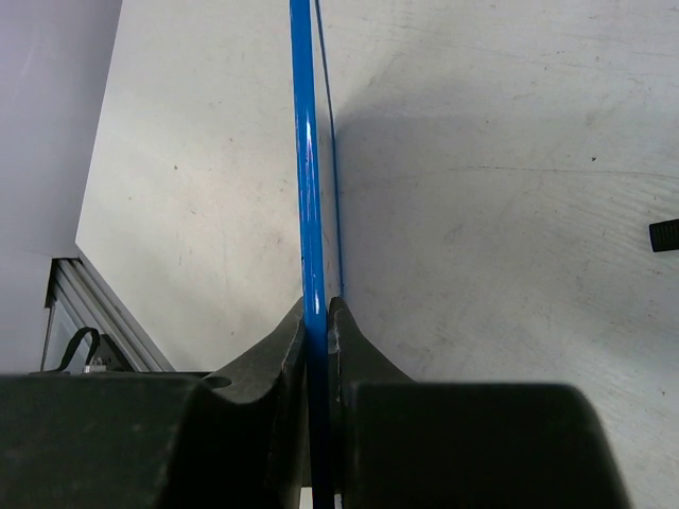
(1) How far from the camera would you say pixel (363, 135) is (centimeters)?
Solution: Approx. 31.2cm.
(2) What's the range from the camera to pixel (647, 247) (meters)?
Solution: Approx. 0.201m.
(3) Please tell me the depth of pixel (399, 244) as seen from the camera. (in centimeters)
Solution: Approx. 29.0cm.
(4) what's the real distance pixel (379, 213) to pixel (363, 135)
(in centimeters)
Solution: Approx. 6.2cm.
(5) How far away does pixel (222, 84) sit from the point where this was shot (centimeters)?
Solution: Approx. 42.7cm.
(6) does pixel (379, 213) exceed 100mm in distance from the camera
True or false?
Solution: True.
